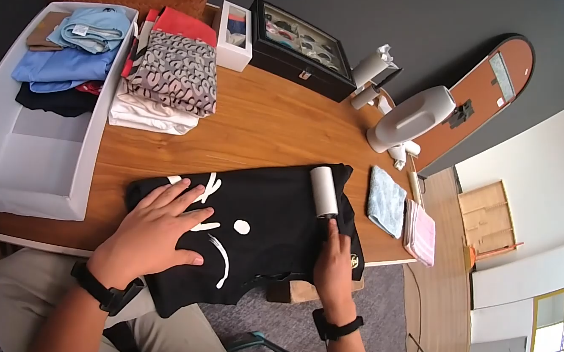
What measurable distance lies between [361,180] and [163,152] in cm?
52.5

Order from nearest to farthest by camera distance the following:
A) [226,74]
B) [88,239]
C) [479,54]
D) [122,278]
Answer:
1. [122,278]
2. [88,239]
3. [226,74]
4. [479,54]

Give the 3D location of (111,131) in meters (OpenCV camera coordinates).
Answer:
(-0.290, -0.083, 0.375)

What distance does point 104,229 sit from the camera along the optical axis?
31.6 cm

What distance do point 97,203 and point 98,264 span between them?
0.126 m

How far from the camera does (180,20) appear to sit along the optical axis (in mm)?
410

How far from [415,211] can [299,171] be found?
500 millimetres

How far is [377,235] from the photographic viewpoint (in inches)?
26.05

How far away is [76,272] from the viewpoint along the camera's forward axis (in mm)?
217

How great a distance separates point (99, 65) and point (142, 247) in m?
0.284

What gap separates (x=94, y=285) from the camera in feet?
0.724

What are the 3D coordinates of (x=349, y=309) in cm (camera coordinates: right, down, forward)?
(13.2, 24.7, 43.1)

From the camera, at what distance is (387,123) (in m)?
0.745

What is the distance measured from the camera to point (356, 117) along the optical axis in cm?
83.2

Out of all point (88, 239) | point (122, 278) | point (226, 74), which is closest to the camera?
point (122, 278)

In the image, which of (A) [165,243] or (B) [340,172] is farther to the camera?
(B) [340,172]

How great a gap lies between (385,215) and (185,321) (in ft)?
1.886

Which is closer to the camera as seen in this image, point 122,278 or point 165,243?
point 122,278

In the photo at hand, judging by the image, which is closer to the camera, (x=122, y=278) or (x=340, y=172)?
(x=122, y=278)

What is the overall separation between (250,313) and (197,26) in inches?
46.25

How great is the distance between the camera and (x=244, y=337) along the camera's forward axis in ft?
3.419

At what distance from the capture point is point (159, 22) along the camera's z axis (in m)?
0.388

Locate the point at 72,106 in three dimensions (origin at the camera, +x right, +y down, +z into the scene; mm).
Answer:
(-396, -145, 366)
